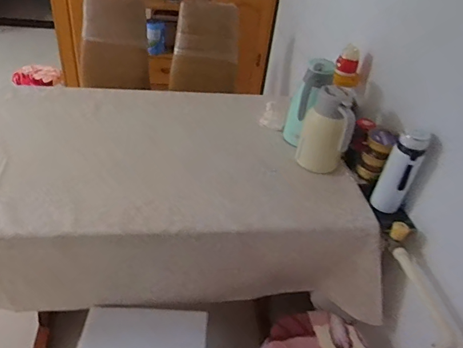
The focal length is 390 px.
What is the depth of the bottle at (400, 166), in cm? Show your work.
Edge pixels: (419, 129), (379, 212)
Real size ~ 25.1 cm
Apparent size = sqrt((419 - 379)**2 + (212 - 129)**2) = 92 px
Distance from the camera = focal length * real size / apparent size = 390 * 25.1 / 92 = 106.4 cm
